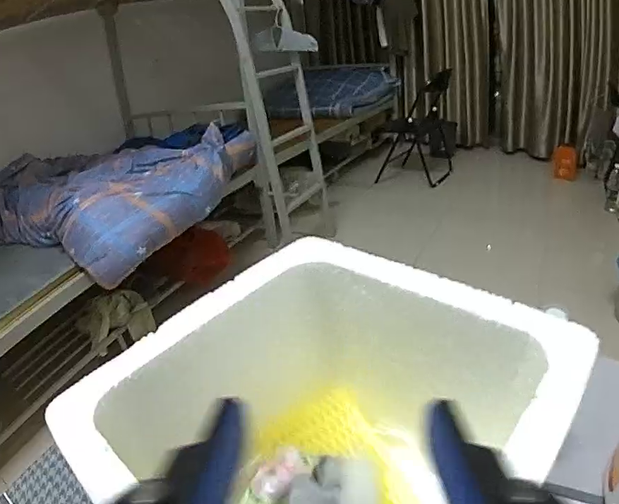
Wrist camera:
Checking: how far is the point at (544, 227) from the point at (596, 59)?
(1) 1.7 m
(2) 0.8 m
Answer:
1
The point at (270, 474) is how far from the camera?
(1) 0.2 m
(2) 0.1 m
(3) 0.4 m
Answer:
1
Let me know the depth of the point at (225, 345).
Answer:
0.2 m
I'd like to know the distance between the point at (225, 345) and the point at (130, 343).
(1) 1.6 m
(2) 3.6 m
(3) 2.4 m
(4) 1.1 m
Answer:
1
